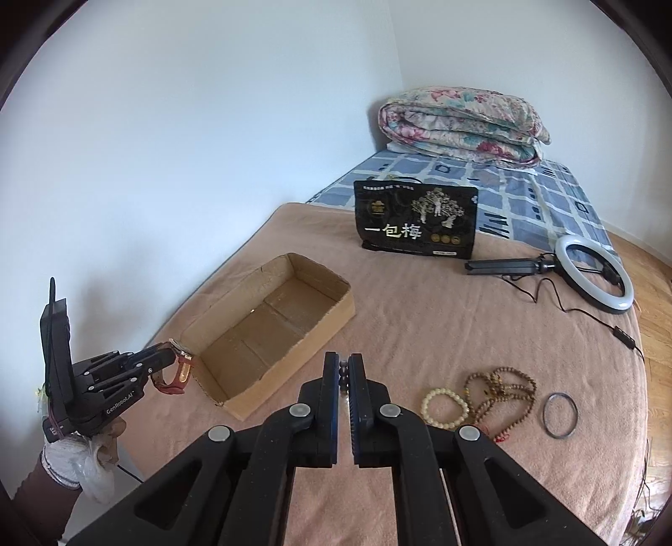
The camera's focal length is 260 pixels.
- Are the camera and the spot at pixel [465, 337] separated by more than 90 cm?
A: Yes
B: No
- B
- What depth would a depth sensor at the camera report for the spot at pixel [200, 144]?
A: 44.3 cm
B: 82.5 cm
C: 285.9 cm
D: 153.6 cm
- A
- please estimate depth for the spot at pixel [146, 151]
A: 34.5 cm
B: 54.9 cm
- A
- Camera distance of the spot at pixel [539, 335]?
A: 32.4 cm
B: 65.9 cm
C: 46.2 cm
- A
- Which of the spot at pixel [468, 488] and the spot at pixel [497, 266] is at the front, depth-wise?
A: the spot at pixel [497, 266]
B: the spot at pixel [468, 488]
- B
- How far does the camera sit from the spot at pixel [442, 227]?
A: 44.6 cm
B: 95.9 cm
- A
